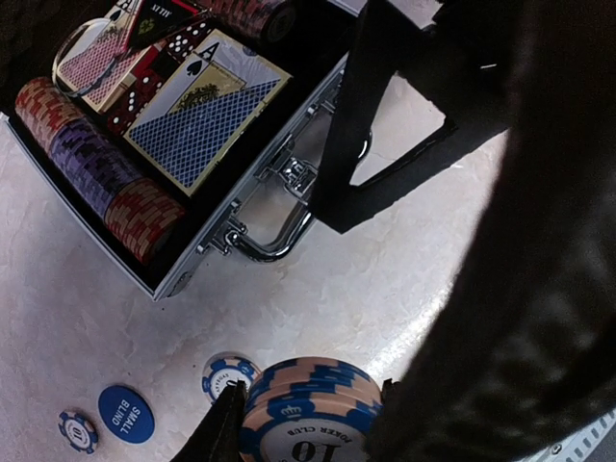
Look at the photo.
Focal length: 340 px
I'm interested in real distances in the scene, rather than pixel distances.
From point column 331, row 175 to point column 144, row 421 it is 21.8 centimetres.
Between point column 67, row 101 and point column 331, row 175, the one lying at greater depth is point column 67, row 101.
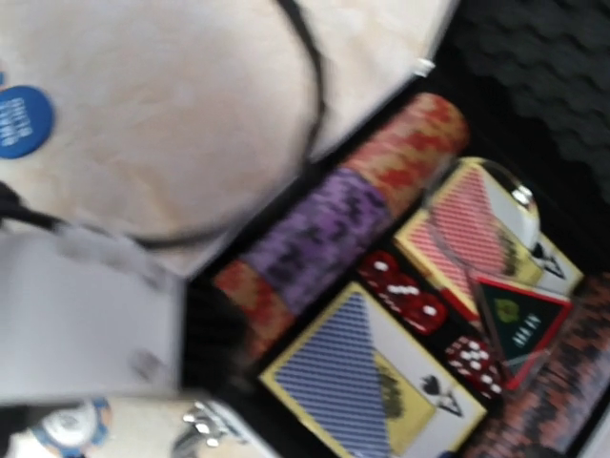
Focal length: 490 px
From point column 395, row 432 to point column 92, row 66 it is 26.6 centimetres.
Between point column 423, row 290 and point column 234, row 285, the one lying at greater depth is point column 423, row 290.
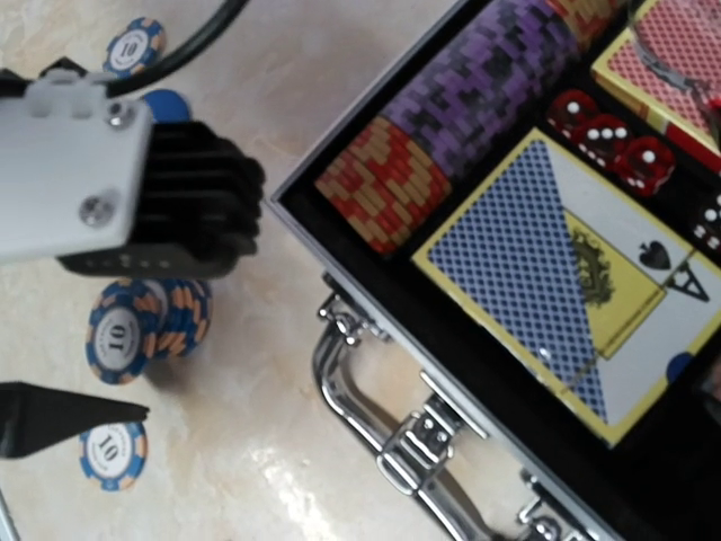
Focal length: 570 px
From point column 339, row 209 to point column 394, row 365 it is 6.5 centimetres.
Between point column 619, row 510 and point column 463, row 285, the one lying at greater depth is point column 463, row 285.
